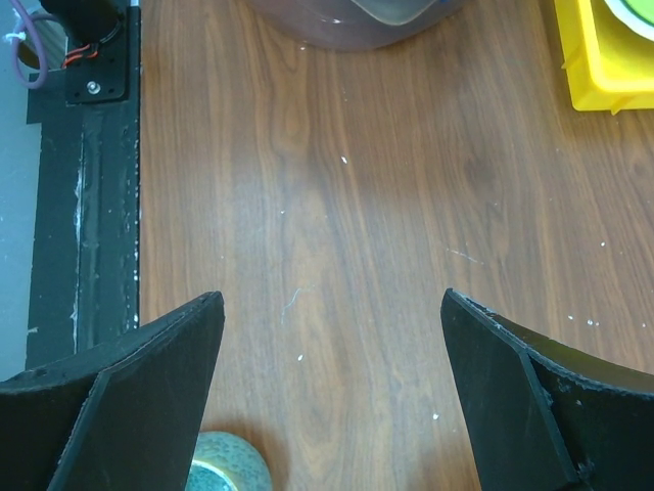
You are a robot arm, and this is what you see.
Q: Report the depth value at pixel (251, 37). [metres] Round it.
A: 0.48 metres or so.
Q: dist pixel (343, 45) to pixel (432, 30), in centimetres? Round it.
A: About 11 centimetres.
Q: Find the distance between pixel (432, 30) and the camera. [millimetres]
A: Roughly 471 millimetres.
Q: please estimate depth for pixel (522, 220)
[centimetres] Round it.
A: Close to 42 centimetres.
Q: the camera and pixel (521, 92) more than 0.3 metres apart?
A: yes
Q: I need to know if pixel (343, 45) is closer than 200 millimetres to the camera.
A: no
